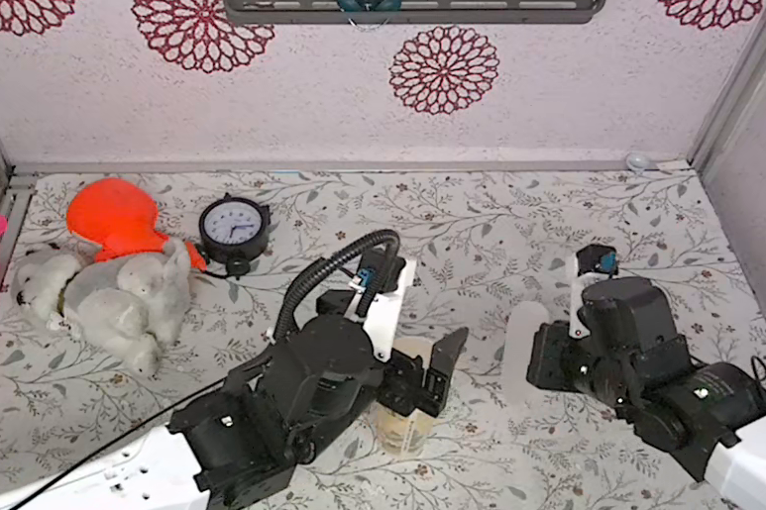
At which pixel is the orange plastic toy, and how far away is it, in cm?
(119, 215), 108.1 cm
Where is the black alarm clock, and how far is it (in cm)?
(235, 230), 111.8 cm
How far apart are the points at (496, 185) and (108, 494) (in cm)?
90.1
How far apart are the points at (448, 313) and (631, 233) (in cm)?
34.2
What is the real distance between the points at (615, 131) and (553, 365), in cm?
66.3
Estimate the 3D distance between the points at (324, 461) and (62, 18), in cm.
71.9
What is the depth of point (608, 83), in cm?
116.8
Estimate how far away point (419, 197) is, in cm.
120.5
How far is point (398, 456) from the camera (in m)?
0.909
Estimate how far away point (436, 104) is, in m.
1.204
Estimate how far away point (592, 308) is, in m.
0.626
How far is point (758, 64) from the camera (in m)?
1.100
